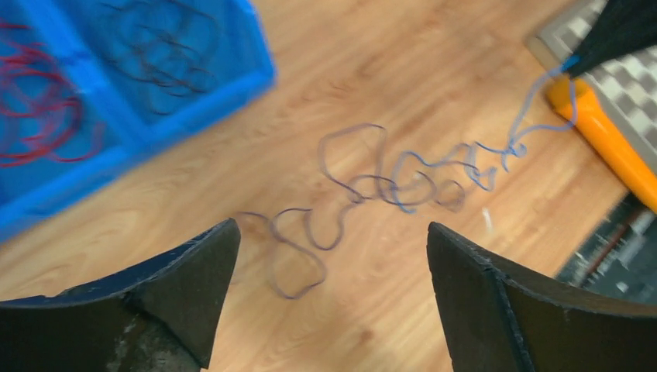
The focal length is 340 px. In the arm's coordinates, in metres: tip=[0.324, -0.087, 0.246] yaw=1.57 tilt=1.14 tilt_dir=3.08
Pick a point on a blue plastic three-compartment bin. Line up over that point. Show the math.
Blue plastic three-compartment bin: at (90, 31)
Where the gripper would land: (304, 255)
Offset right in the image: about -0.249 m
Offset up in the image: about 0.240 m
Image right, in the arm's axes = (cos(yaw), sin(yaw)) = (cos(1.57), sin(1.57)) = (0.001, 1.000)
Image up, in the arm's axes = (-sin(yaw), cos(yaw)) = (-1.000, 0.001)
Move = offset right * image right + offset up * image up = -0.249 * (0.001, 1.000) + 0.240 * (-1.000, 0.001) = (-0.240, -0.249) m
Target = tip + move = (0.324, -0.087) + (-0.240, -0.249) = (0.084, -0.336) m
Distance to move = sqrt((-0.240)^2 + (-0.249)^2) = 0.346 m
Already lined up (within 0.02 m)? 0.346 >= 0.02, so no
